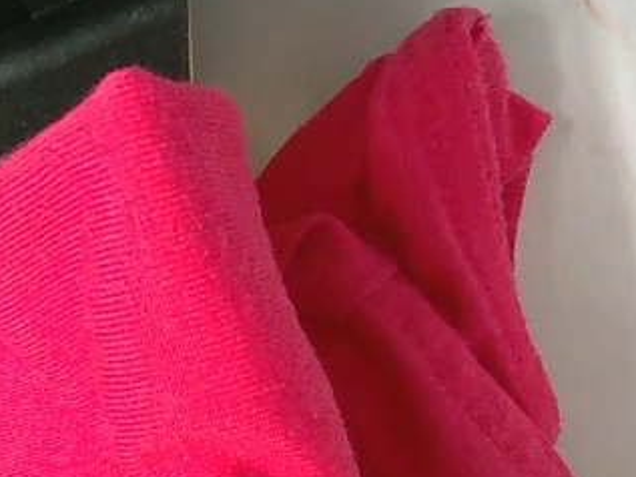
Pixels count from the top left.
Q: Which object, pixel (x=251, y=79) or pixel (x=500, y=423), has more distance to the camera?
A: pixel (x=251, y=79)
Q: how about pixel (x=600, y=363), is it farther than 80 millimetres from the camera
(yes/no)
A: Yes
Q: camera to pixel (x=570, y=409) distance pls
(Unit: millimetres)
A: 157
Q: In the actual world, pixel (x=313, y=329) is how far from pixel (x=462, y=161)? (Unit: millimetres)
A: 40
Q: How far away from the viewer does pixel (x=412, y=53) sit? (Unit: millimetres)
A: 144
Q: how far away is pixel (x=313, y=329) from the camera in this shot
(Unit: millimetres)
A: 140
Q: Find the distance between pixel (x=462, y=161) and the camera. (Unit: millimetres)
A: 143
